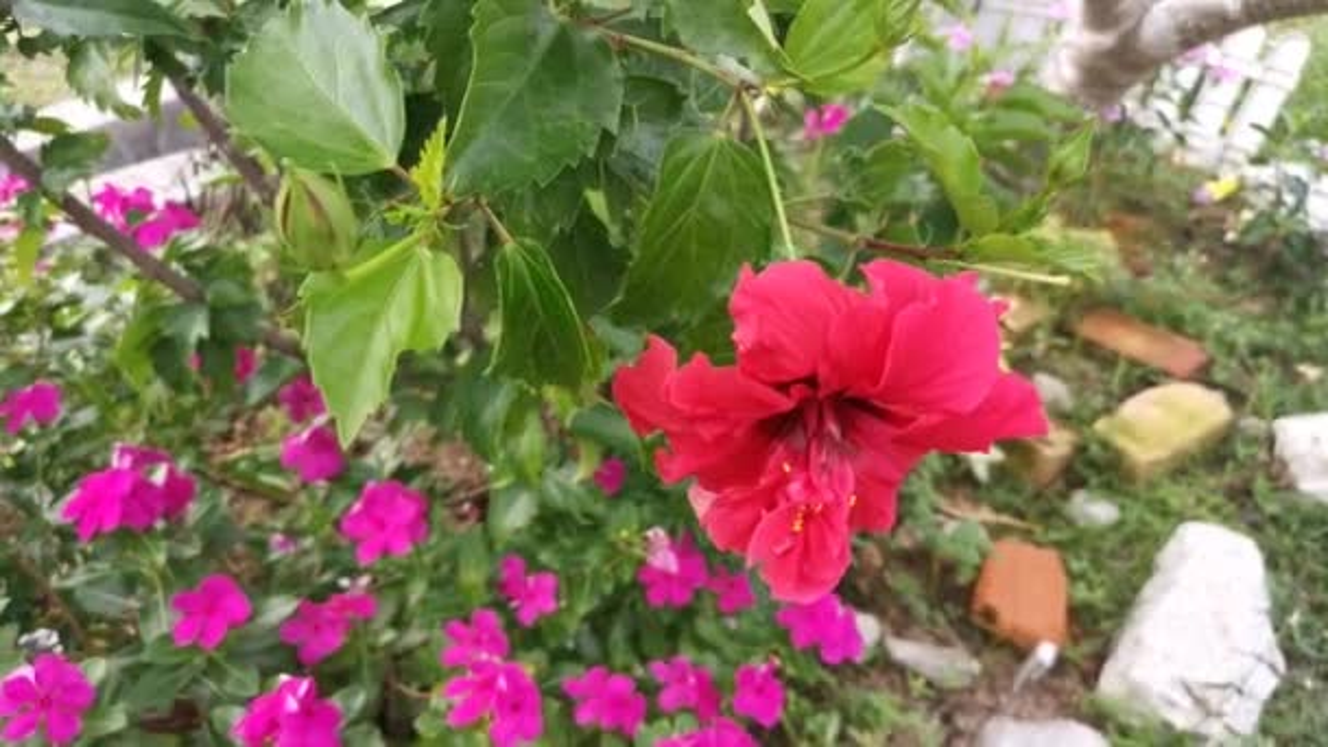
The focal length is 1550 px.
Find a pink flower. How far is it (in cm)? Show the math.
Pixel: (824, 409)
Endpoints: (667, 479), (999, 330)
Span in the image = sqrt((999 - 667)^2 + (479 - 330)^2) = 364 px
Actual span ≈ 9.8 cm
Distance from the camera = focal length * actual span / span in the image = 1550 * 9.8 / 364 = 41.7 cm
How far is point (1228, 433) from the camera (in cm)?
140.1
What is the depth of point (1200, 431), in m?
1.368
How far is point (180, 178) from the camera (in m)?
1.331
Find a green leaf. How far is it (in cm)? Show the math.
Pixel: (376, 324)
Endpoints: (324, 396), (435, 252)
Span in the image = sqrt((435 - 324)^2 + (396 - 252)^2) = 182 px
Actual span ≈ 4.8 cm
Distance from the camera = focal length * actual span / span in the image = 1550 * 4.8 / 182 = 40.9 cm
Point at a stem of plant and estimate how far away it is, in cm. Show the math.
Pixel: (769, 178)
Endpoints: (745, 92), (793, 258)
Span in the image = sqrt((793 - 745)^2 + (258 - 92)^2) = 173 px
Actual span ≈ 5.1 cm
Distance from the camera = focal length * actual span / span in the image = 1550 * 5.1 / 173 = 45.7 cm
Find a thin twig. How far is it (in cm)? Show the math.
Pixel: (876, 243)
Endpoints: (791, 221), (957, 256)
Span in the image = sqrt((957 - 791)^2 + (256 - 221)^2) = 170 px
Actual span ≈ 5.5 cm
Distance from the camera = focal length * actual span / span in the image = 1550 * 5.5 / 170 = 50.1 cm
